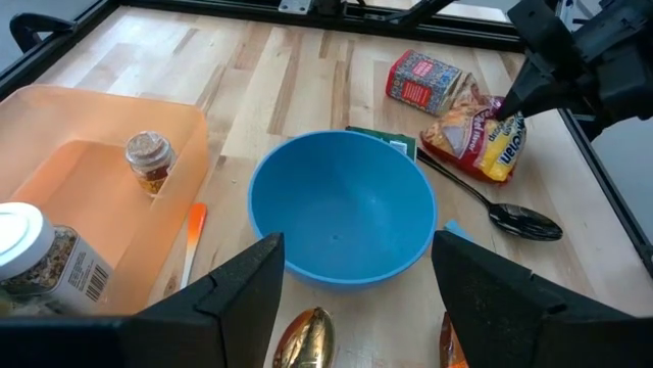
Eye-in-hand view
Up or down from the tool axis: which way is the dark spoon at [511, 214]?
Move down.

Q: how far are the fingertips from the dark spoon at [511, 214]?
Estimated at 284mm.

